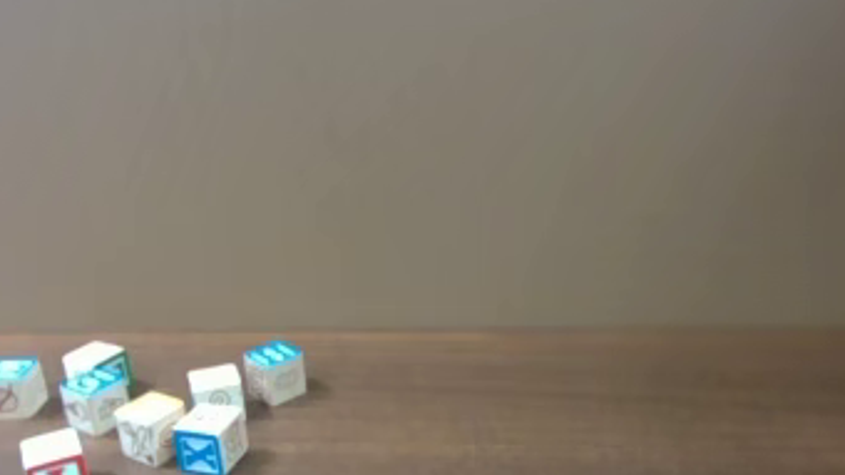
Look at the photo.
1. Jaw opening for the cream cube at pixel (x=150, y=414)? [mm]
36 mm
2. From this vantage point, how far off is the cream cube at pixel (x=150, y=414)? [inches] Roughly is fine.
19 in
